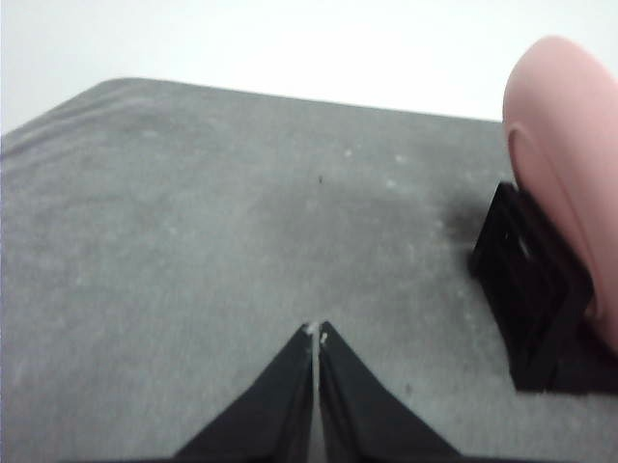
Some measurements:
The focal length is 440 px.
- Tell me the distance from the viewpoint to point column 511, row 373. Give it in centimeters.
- 27.3 cm.
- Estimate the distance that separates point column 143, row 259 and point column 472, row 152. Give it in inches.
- 17.4 in.
